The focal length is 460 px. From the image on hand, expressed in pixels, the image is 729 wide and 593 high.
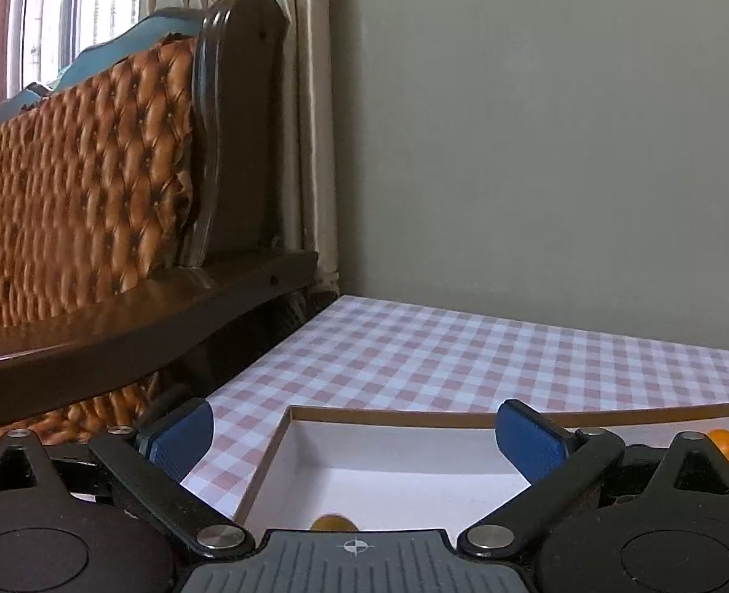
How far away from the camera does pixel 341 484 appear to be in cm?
25.9

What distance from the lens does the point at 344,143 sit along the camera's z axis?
580 millimetres

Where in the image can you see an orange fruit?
(727,447)

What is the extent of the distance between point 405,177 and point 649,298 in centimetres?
33.2

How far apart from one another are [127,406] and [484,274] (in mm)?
463

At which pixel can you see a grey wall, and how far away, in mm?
(603, 145), 439 mm

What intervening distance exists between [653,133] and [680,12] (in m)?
0.15

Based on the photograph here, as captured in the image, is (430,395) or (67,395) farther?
(430,395)

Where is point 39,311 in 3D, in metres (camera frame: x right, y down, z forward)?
(-0.500, 0.024, 0.581)

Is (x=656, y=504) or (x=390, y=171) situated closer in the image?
(x=656, y=504)

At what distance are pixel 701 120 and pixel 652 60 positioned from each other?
0.08m

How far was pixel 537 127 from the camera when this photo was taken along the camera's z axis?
1.535 feet

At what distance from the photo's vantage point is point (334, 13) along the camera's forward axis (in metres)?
0.53

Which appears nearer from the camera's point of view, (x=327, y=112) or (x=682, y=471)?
(x=682, y=471)

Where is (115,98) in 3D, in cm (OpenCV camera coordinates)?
(-32.7, -26.0, 50.2)

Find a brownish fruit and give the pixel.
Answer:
(330, 522)

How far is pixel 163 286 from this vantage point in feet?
1.36

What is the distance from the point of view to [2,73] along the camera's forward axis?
113.9 cm

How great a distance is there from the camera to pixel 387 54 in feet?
1.70

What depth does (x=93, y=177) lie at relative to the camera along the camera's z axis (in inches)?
20.44
